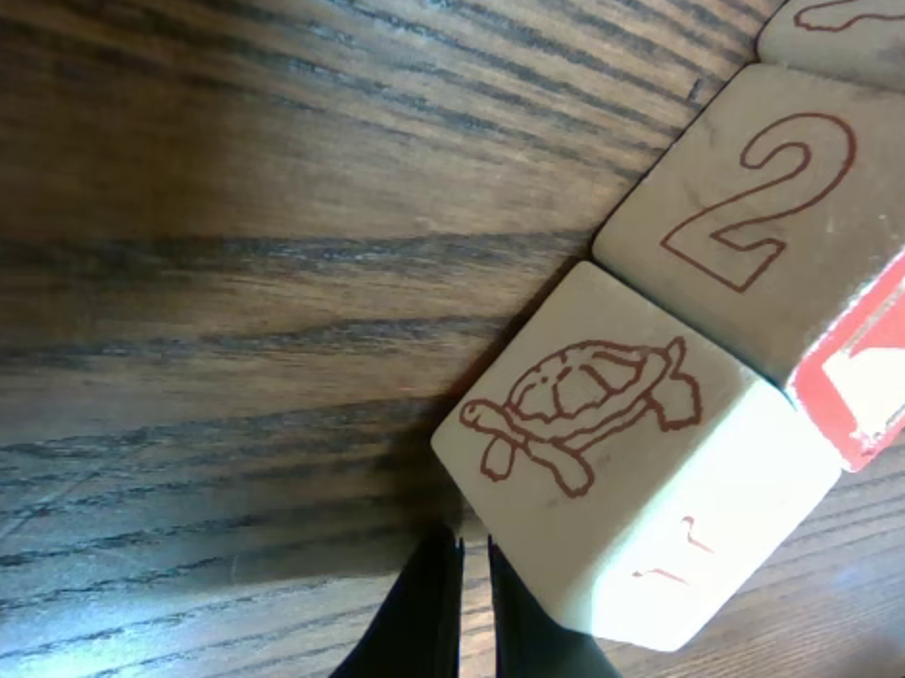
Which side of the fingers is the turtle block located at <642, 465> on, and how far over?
Approximately 0.018 m to the right.
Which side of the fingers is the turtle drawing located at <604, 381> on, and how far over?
Approximately 0.015 m to the right.
